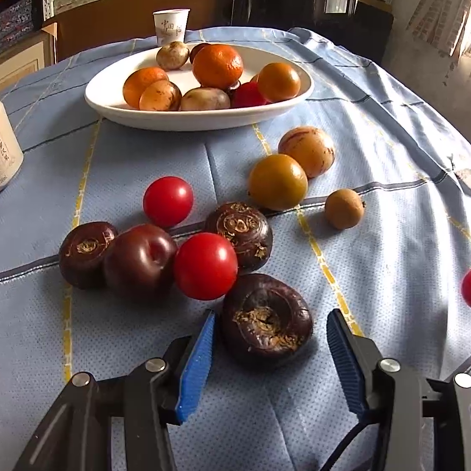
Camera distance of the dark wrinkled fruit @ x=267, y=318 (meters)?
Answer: 0.113m, roughly.
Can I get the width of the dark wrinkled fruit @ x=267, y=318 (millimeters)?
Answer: Around 41mm, I'd say.
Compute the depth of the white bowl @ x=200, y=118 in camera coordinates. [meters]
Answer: Roughly 0.169m from the viewpoint.
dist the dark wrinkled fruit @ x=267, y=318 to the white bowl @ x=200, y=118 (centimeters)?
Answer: Best guess: 14.8cm.
